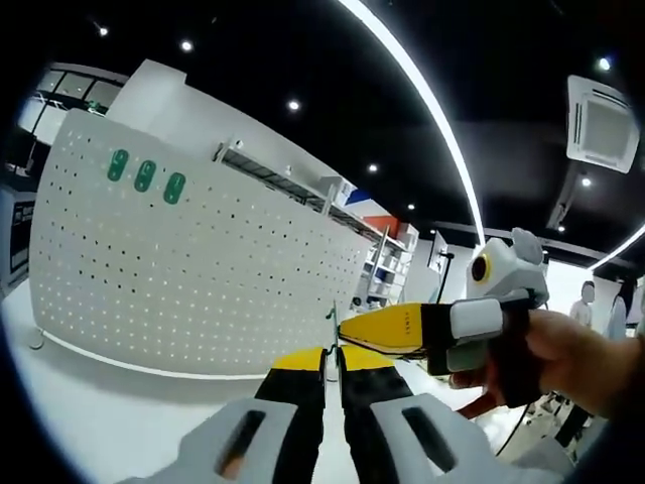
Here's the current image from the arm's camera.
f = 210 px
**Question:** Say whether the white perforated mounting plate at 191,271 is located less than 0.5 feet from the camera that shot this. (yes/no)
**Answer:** no

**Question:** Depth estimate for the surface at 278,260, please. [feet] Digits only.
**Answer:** 1.2

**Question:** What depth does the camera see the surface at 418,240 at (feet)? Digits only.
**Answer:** 17.9

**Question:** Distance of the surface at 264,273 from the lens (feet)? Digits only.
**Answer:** 1.2

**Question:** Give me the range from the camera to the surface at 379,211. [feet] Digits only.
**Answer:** 15.2

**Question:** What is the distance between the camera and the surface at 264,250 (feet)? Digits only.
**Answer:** 1.2

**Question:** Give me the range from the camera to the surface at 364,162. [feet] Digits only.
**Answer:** 11.6

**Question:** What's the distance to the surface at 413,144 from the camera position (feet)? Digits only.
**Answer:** 8.7

